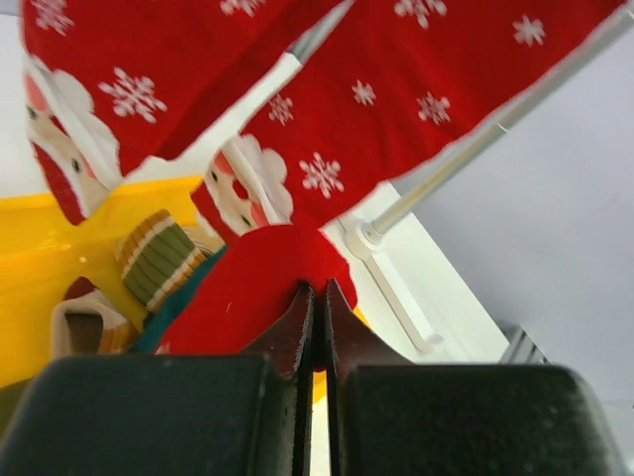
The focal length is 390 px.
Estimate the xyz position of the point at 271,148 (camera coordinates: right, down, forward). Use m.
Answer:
(-0.028, -0.050, 0.214)

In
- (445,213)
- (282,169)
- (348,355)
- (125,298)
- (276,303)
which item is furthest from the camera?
(445,213)

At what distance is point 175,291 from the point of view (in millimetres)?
321

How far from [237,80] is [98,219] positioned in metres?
0.227

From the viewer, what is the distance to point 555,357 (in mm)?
705

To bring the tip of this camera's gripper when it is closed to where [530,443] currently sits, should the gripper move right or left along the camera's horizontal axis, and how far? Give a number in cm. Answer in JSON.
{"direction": "right", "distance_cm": 1.8}

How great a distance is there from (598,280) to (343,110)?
2.073ft

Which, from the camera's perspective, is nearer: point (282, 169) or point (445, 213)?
point (282, 169)

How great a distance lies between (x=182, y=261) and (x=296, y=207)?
0.153 metres

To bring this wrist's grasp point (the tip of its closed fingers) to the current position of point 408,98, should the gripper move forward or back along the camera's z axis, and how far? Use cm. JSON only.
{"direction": "forward", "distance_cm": 2.6}

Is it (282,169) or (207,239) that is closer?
(282,169)

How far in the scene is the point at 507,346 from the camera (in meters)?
0.674

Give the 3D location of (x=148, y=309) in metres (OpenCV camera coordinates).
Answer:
(-0.148, 0.059, 0.327)

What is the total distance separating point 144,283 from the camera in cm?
32.1

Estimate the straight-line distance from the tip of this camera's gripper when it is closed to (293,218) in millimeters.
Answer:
83

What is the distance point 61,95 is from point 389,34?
0.138 m

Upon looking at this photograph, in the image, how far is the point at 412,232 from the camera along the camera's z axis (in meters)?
0.697

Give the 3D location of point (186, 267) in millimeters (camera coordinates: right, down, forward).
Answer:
(-116, 23, 330)

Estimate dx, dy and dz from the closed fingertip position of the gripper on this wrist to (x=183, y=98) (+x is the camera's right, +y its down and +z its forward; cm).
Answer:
(-5.7, -7.8, 1.5)

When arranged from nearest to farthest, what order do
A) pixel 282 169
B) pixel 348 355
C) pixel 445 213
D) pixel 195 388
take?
pixel 195 388
pixel 348 355
pixel 282 169
pixel 445 213

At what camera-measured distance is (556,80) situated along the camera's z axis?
371mm

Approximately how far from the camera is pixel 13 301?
11.68 inches

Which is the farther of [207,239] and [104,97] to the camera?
[207,239]

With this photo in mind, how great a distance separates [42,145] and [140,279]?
0.540 ft

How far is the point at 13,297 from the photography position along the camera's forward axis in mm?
299

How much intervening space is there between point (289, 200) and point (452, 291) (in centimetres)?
51.9

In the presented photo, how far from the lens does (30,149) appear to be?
372 mm
